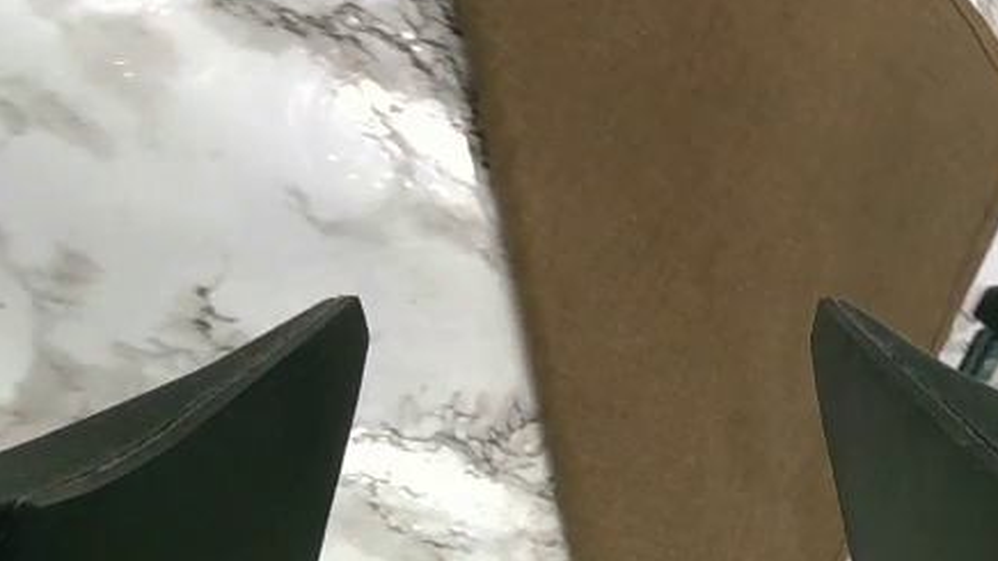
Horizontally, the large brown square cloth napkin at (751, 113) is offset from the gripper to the right.
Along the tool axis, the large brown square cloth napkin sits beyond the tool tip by 7.2 in.
